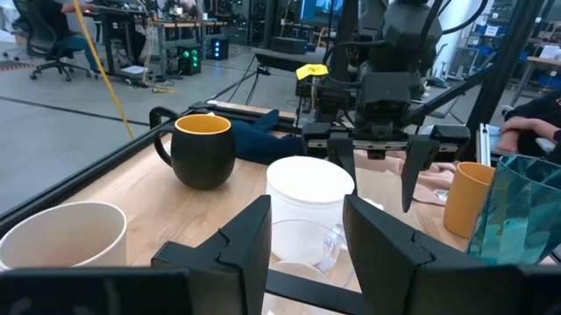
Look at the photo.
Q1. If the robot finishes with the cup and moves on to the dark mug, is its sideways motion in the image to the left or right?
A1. Left

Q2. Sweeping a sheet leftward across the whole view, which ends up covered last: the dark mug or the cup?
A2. The dark mug

